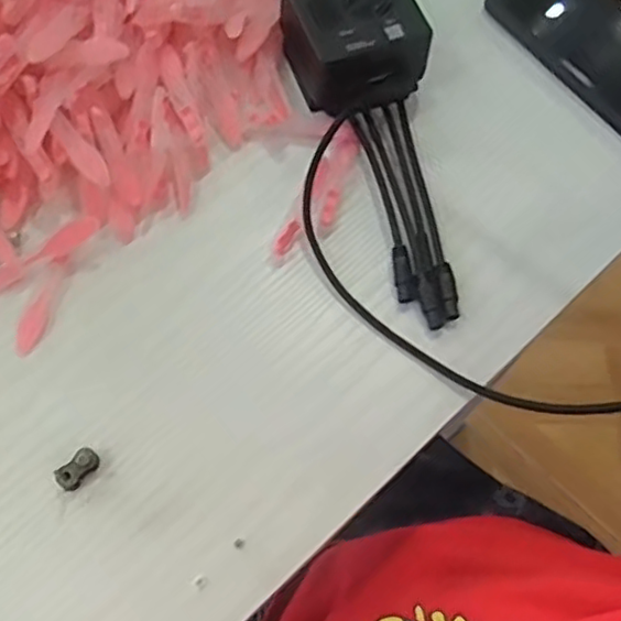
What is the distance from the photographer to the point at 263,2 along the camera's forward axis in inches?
18.28

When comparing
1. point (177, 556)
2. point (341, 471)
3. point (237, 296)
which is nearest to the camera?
point (177, 556)

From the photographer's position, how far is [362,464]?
0.365 metres

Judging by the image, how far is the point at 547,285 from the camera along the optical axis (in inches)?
15.76

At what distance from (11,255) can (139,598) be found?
211 mm

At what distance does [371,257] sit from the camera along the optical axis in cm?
41.3

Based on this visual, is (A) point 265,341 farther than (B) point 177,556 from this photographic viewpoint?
Yes

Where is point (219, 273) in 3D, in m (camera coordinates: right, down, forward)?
(-0.055, -0.021, 0.407)

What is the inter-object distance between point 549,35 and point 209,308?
29.8cm

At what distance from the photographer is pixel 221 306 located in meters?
0.399

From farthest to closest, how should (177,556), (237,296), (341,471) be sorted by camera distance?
(237,296)
(341,471)
(177,556)

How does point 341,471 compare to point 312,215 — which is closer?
point 341,471

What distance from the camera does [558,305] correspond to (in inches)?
15.42

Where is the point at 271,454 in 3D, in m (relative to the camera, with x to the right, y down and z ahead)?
(-0.022, 0.078, 0.364)

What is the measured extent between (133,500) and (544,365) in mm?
1014

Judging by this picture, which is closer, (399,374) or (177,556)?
(177,556)

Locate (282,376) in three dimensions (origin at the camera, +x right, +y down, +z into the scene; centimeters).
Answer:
(-1.7, 3.8, 38.5)

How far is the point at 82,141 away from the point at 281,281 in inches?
5.56

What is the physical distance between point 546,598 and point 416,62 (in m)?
0.315

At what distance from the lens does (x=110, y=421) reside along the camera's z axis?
36.2 cm

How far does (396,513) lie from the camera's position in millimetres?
484

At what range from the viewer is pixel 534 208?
0.434 m

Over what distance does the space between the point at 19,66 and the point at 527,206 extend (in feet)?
1.030
